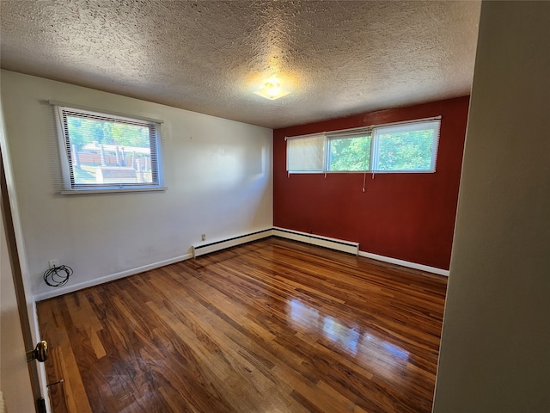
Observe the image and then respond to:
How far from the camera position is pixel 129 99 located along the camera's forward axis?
8.89 feet

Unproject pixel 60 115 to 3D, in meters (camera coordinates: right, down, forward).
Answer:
(-2.20, -0.93, 2.24)

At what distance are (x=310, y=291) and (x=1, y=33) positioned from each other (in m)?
3.26

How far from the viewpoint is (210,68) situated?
196 cm

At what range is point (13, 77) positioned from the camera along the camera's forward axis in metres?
2.00

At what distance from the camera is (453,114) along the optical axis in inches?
105

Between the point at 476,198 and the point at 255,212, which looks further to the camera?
the point at 255,212

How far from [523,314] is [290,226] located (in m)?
4.03

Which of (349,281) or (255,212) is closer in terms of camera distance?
(349,281)

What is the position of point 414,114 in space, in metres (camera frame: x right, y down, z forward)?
(1.87, -1.23, 2.92)

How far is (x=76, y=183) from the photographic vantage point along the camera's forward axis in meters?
2.42

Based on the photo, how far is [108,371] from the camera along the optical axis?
149cm

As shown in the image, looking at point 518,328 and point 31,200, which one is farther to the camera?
point 31,200

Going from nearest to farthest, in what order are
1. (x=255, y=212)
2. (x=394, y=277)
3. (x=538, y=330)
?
(x=538, y=330) < (x=394, y=277) < (x=255, y=212)

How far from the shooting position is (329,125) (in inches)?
148

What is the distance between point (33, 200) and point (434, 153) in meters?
4.58

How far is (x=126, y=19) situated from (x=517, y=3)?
183 centimetres

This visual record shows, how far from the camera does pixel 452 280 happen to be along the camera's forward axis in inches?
27.5

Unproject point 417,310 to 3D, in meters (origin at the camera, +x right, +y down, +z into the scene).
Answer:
(1.41, 1.03, 2.16)

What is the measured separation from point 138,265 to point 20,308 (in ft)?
8.47

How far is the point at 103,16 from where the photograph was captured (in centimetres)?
132

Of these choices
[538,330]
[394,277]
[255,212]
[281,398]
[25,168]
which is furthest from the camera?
[255,212]

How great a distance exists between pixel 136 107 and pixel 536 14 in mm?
3379
